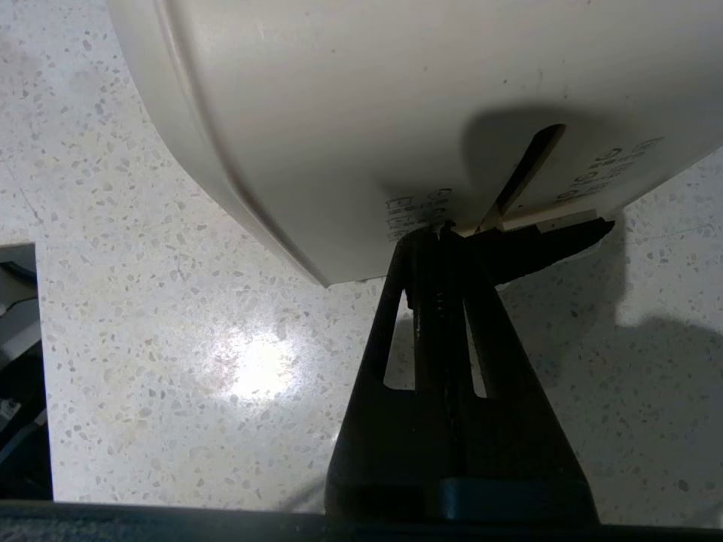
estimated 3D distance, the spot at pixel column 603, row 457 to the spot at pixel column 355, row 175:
204 mm.
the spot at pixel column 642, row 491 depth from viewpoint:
214 mm.
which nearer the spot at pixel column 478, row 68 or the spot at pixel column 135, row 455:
The spot at pixel column 478, row 68.
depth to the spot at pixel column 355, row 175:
80 mm.
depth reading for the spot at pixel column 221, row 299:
228 mm.
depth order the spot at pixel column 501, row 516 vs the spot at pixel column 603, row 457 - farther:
The spot at pixel column 603, row 457.
